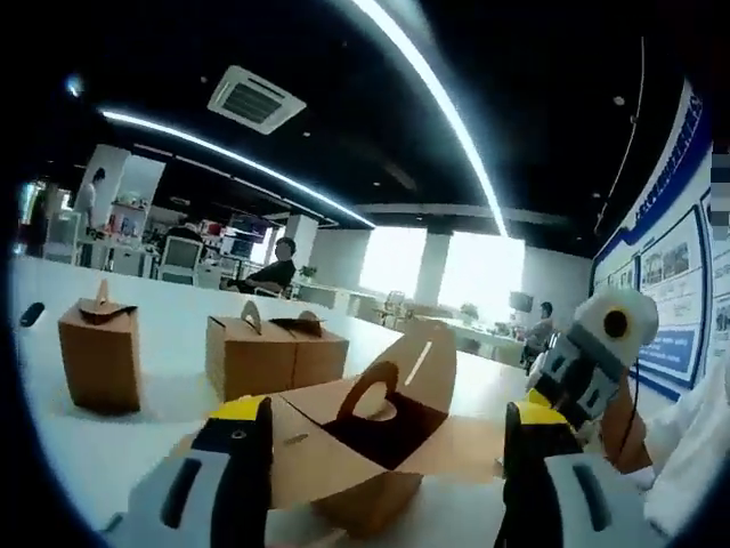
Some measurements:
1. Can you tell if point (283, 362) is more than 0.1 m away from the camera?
yes
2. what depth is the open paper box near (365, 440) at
approximately 0.12 m
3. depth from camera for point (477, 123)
approximately 1.77 m
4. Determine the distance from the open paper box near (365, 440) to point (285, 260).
approximately 2.66 m
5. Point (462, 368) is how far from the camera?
approximately 0.65 m
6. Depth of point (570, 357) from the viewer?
approximately 0.15 m
